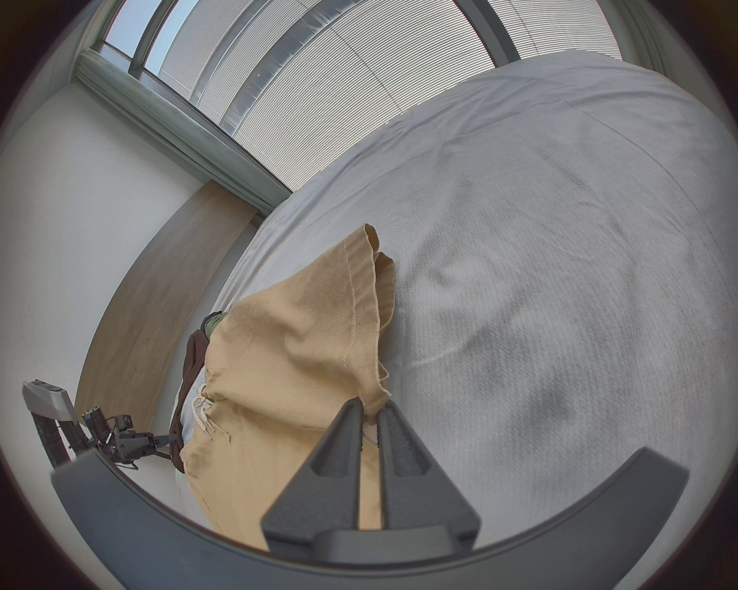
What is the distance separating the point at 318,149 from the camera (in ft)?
3.024

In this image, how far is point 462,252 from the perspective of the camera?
0.138 meters

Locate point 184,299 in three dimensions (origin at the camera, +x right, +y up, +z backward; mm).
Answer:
(-904, -22, -764)

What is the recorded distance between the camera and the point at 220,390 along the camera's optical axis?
0.215 meters

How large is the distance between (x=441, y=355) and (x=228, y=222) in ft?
4.444

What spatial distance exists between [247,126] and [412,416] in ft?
4.658

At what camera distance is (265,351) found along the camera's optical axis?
20.6 cm

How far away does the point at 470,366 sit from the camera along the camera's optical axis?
0.096 meters

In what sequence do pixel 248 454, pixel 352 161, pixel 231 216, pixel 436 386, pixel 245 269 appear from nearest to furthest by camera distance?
pixel 436 386, pixel 248 454, pixel 352 161, pixel 245 269, pixel 231 216

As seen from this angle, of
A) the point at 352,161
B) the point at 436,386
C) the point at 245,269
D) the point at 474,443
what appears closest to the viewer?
the point at 474,443

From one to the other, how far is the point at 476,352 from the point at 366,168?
0.455m

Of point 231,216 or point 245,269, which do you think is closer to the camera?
point 245,269

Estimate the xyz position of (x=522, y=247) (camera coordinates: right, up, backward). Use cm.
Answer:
(10.0, 3.1, -10.8)

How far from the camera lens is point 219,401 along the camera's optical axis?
0.239m

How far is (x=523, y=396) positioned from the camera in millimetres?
72

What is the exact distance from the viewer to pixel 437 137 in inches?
11.01

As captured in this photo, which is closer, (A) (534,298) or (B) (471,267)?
(A) (534,298)

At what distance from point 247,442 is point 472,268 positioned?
0.920ft

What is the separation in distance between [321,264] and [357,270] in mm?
46

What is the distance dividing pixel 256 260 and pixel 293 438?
2.170 ft

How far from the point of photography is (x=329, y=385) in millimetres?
134

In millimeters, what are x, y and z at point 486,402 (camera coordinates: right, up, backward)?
(58, -52, -82)

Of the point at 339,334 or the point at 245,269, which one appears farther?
the point at 245,269
